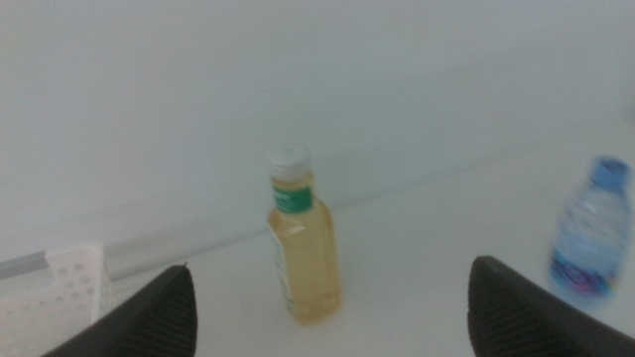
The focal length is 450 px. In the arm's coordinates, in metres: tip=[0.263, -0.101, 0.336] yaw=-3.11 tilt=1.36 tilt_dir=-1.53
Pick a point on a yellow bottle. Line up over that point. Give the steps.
Yellow bottle: at (302, 247)
Going straight down, the gripper lands: below the picture
Gap right in the picture ≈ -0.032 m
Gap up in the picture ≈ 0.242 m
Picture right, in the arm's axes = (cos(yaw), sin(yaw)) = (cos(-3.11), sin(-3.11)) = (-1.000, -0.032)
Picture up, in the arm's axes = (-sin(yaw), cos(yaw)) = (0.032, -1.000)
Move = gap right × picture right + gap up × picture up = -0.032 × (-1.000, -0.032) + 0.242 × (0.032, -1.000) = (0.040, -0.241) m
Target = tip + move = (0.263, -0.101) + (0.040, -0.241) = (0.303, -0.342) m
Distance to move = √(0.040² + (-0.241)²) = 0.244 m
Lined up before the move (within 0.02 m)? 0.244 ≥ 0.02, so no
